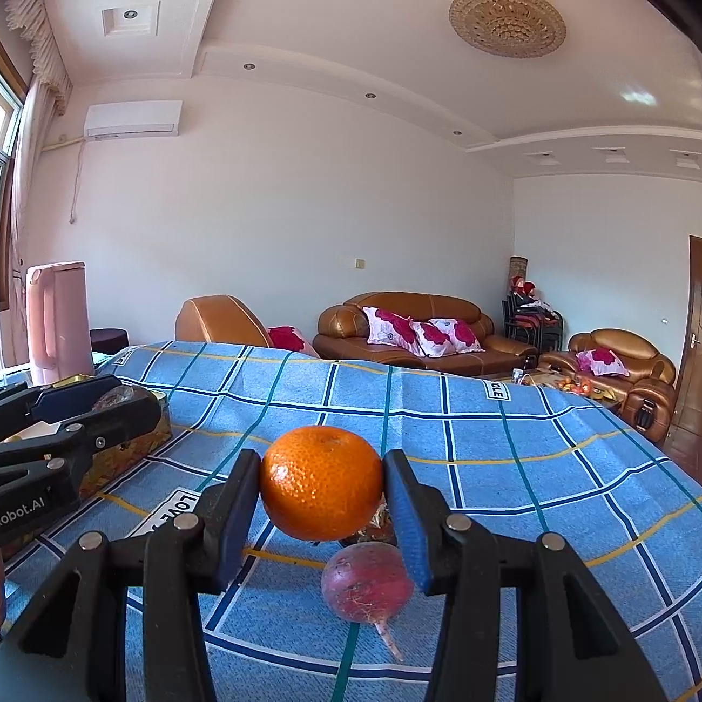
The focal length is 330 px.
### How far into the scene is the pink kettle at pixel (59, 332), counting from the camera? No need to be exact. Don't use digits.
Seventeen inches

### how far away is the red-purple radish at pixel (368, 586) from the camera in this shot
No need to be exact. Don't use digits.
Six inches

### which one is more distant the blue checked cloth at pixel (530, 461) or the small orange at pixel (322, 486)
The blue checked cloth

